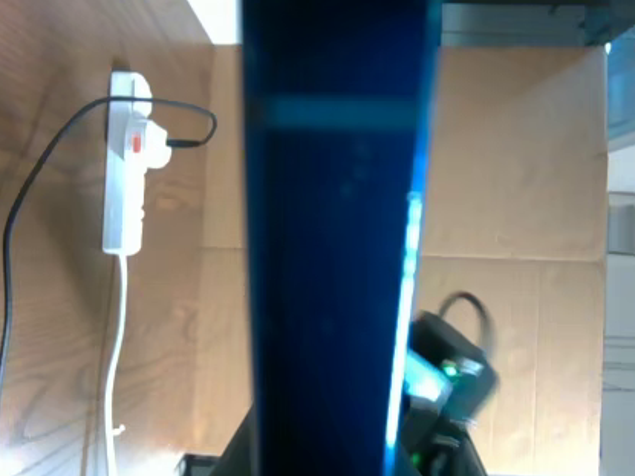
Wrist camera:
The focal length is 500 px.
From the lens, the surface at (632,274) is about 329.9 cm away.
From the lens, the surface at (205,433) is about 100.8 cm away.
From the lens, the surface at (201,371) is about 101.2 cm away.
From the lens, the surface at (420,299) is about 96.8 cm away.
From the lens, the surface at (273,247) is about 4.9 cm away.
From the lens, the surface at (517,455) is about 95.1 cm away.
